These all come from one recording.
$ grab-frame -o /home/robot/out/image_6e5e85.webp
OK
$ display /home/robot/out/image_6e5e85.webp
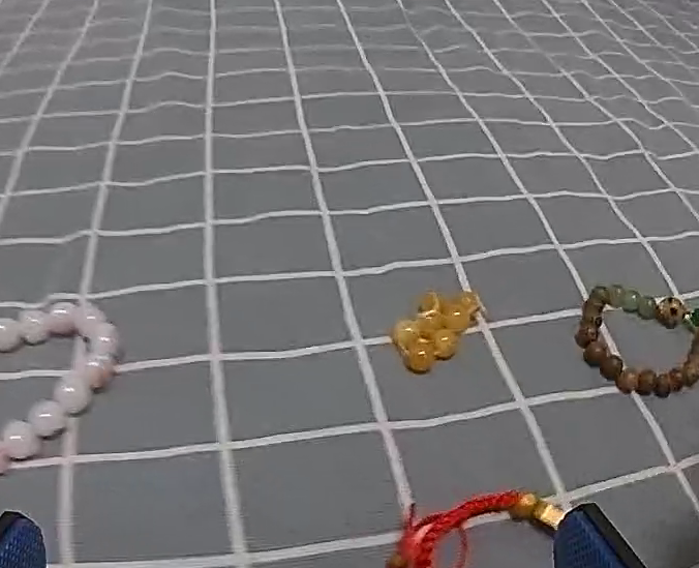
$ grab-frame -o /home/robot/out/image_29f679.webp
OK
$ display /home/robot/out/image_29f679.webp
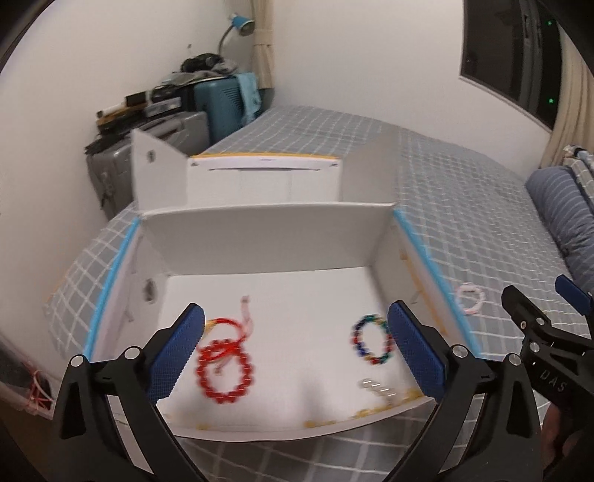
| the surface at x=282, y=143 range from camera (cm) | 78 |
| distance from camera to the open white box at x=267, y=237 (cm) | 29 |
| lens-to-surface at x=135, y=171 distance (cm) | 22 |
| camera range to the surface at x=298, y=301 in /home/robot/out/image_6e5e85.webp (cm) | 23 |
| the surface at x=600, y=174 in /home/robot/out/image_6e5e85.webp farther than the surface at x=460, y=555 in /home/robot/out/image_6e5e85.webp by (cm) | 15 |
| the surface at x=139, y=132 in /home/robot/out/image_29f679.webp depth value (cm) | 22 |
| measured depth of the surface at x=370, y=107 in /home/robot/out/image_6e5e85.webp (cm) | 35 |
